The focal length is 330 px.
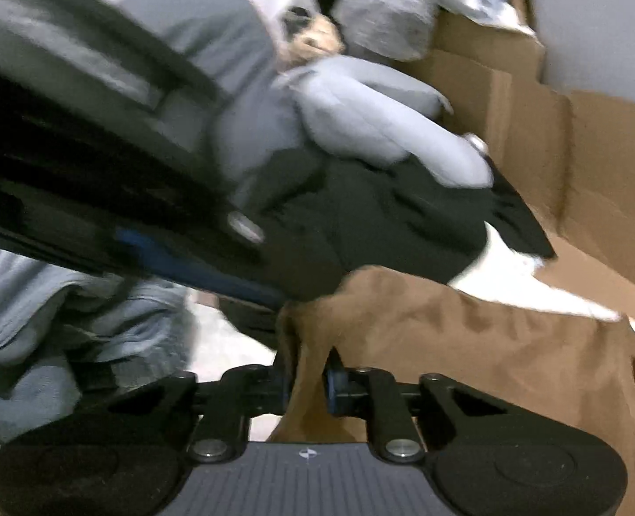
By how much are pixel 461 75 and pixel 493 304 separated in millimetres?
340

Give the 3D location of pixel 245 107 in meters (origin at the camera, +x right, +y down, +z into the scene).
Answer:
(-0.093, -0.197, 0.386)

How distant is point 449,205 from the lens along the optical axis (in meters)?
0.269

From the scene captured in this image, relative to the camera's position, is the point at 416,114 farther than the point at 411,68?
No

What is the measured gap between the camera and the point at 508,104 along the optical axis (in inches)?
14.21

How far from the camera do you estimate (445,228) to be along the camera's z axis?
260mm

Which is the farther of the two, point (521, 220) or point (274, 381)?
point (521, 220)

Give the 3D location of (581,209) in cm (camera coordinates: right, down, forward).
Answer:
(35.3, -7.2, 33.1)

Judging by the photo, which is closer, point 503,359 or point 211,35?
point 503,359

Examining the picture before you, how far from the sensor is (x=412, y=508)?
39 mm

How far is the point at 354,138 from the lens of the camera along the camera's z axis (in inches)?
12.32

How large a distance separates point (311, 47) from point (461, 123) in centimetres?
24.8

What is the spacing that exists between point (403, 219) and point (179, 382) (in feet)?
0.754

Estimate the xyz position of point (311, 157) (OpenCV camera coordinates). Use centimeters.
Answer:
(-0.7, -11.5, 36.6)

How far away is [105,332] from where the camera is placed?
0.220 metres

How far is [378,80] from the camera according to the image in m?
0.420

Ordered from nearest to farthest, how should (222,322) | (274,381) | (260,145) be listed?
(274,381) < (222,322) < (260,145)

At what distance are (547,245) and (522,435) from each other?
37.6 cm

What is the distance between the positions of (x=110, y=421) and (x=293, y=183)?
12.64 inches

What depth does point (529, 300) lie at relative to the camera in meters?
0.257

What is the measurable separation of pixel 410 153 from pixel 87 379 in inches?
14.11

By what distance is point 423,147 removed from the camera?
0.994ft

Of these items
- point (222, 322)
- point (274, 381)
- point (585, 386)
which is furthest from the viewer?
point (222, 322)
